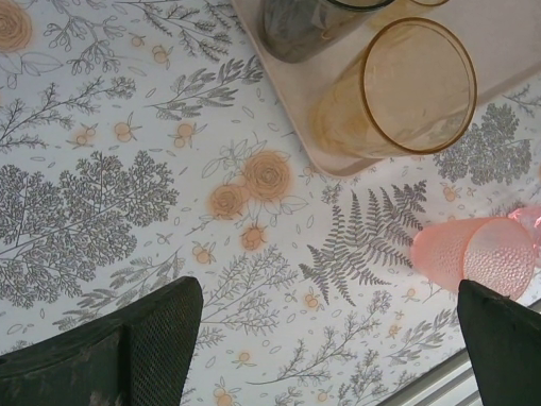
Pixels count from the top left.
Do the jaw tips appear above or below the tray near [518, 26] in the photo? Below
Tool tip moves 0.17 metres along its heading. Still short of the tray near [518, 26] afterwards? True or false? True
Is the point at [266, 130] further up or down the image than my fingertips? Up
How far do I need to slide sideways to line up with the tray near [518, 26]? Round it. 0.21 metres right
